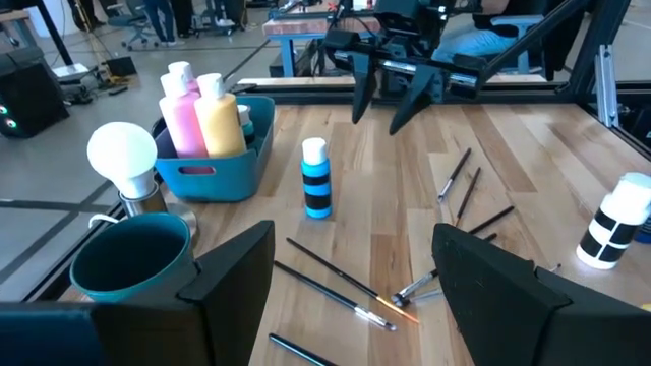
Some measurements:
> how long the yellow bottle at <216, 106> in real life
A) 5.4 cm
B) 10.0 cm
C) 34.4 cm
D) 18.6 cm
B
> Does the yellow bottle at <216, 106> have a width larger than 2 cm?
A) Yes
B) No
A
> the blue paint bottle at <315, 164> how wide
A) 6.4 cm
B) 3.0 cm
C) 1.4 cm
B
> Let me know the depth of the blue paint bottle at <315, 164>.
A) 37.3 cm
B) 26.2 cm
A
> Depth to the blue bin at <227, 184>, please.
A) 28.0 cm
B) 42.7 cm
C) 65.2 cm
B
